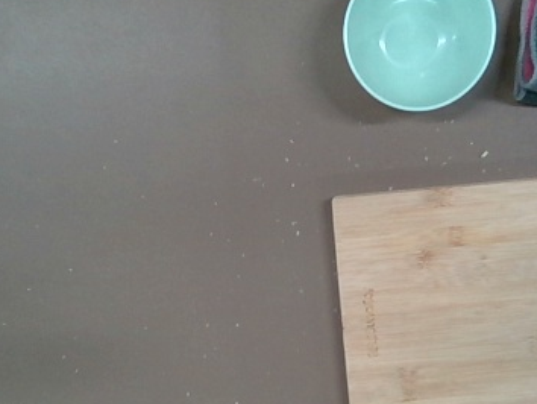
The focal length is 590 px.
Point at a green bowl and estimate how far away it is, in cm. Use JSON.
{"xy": [419, 23], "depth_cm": 49.3}
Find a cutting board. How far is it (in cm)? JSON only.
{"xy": [463, 278], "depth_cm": 54.1}
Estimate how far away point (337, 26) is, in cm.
51.0
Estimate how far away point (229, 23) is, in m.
0.512
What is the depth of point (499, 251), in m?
0.534
